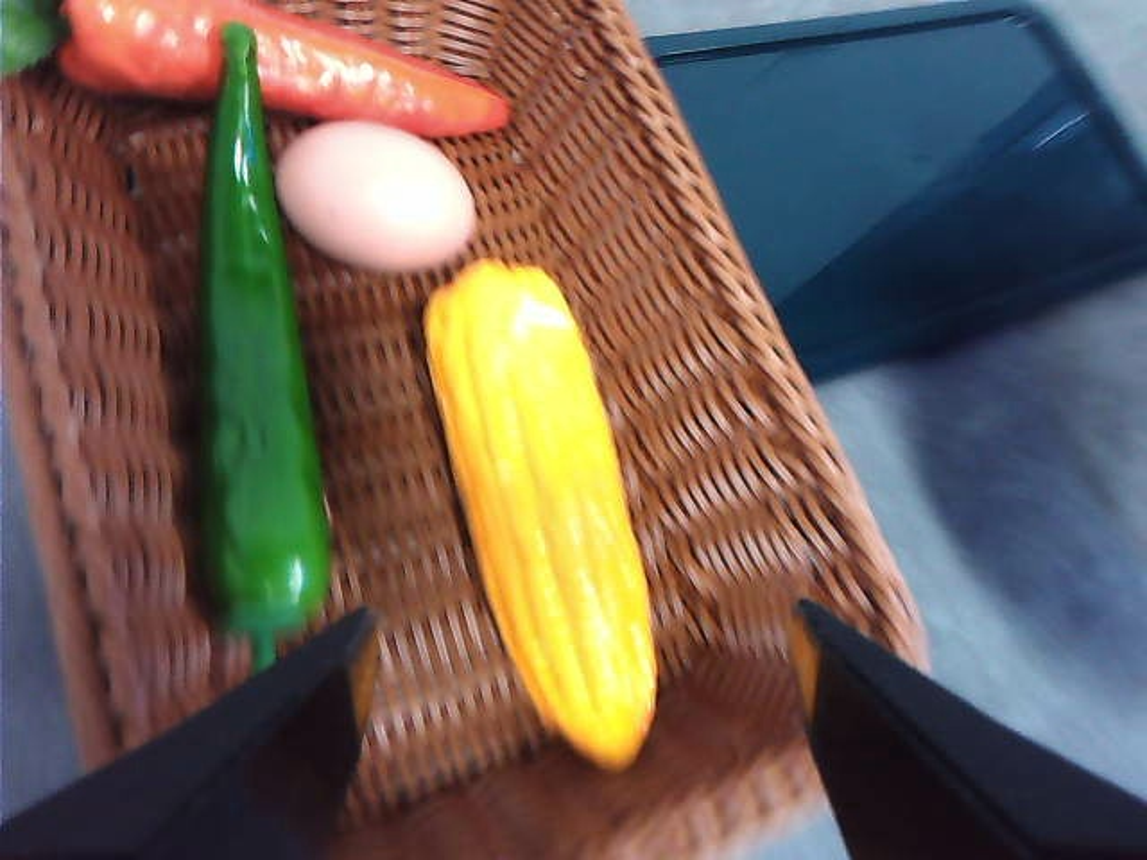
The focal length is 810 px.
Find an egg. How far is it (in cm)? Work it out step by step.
Location: (375, 196)
Edge pixels: (278, 196), (472, 196)
Size in pixels = 472 - 278 = 194 px
True size: about 5.8 cm
Distance = focal length * true size / size in pixels = 810 * 5.8 / 194 = 24.2 cm
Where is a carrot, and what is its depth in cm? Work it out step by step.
Location: (341, 72)
Edge pixels: (71, 30), (498, 92)
Size in pixels = sqrt((498 - 71)^2 + (92 - 30)^2) = 431 px
True size: about 13.6 cm
Distance = focal length * true size / size in pixels = 810 * 13.6 / 431 = 25.6 cm
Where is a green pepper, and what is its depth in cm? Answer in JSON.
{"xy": [257, 395], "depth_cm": 22.3}
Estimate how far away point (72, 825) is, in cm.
7.0
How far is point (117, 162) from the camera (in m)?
0.260
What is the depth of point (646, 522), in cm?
27.2
